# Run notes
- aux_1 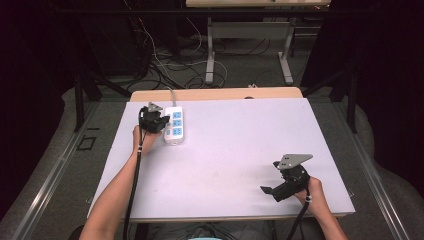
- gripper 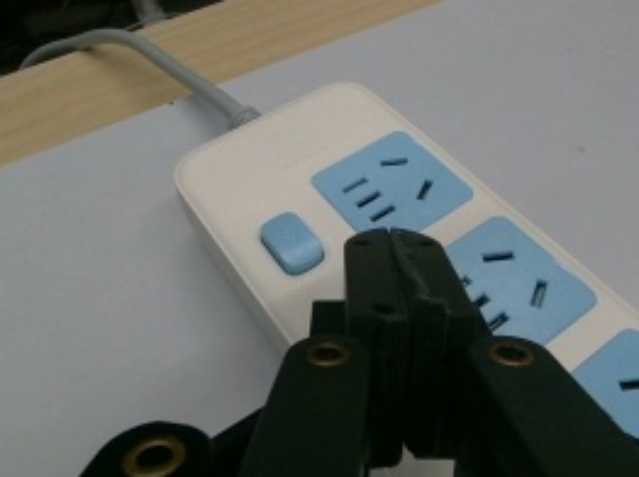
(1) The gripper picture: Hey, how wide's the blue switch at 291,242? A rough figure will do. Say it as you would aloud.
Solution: Twelve millimetres.
